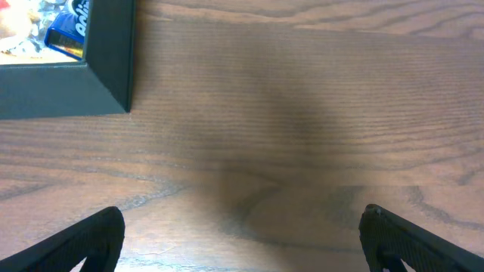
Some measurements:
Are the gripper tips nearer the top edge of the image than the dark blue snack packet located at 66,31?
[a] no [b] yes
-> a
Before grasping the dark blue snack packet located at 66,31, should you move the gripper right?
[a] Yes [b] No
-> b
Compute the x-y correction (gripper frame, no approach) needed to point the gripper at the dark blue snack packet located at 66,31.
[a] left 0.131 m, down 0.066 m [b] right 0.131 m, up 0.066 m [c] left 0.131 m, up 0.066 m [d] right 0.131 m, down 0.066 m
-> c
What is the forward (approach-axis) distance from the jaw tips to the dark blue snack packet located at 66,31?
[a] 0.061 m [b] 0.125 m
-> b
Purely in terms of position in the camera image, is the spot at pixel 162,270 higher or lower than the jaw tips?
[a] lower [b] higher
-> a
